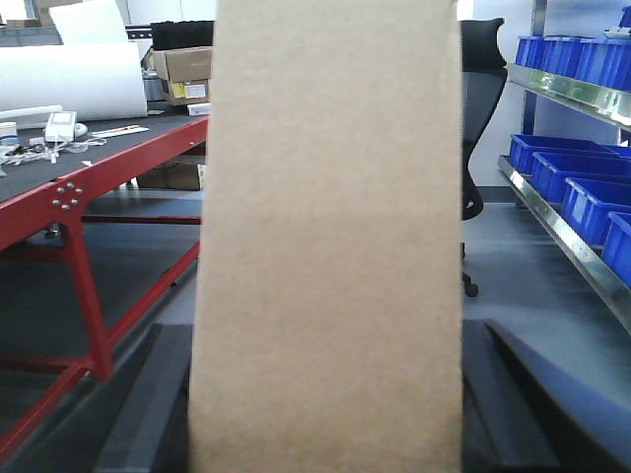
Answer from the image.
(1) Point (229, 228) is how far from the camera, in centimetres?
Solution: ~8.4 cm
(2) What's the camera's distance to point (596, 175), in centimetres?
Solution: ~212.9 cm
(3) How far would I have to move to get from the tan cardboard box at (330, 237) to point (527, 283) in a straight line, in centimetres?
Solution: ~247.9 cm
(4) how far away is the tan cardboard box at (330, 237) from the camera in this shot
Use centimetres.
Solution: ~8.4 cm
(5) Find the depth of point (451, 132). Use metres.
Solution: ~0.084 m
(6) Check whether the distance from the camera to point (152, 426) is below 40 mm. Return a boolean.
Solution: false
